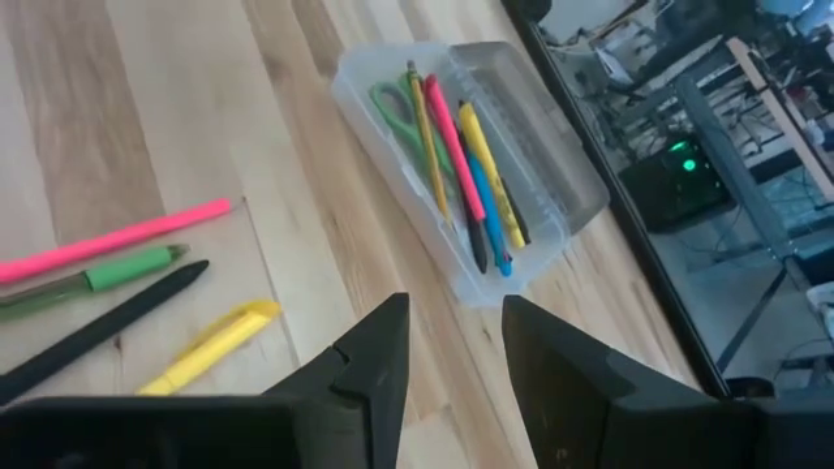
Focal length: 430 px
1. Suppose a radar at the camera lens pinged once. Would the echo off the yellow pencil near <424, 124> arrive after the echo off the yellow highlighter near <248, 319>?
yes
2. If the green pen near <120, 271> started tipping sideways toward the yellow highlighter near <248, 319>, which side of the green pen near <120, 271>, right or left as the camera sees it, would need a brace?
right
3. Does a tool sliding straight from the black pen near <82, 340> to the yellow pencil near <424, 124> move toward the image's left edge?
no
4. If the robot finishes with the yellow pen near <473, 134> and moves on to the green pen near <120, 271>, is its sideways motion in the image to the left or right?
left
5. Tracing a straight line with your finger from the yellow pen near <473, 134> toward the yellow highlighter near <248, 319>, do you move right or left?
left
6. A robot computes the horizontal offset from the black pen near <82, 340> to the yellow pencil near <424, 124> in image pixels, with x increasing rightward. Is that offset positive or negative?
positive
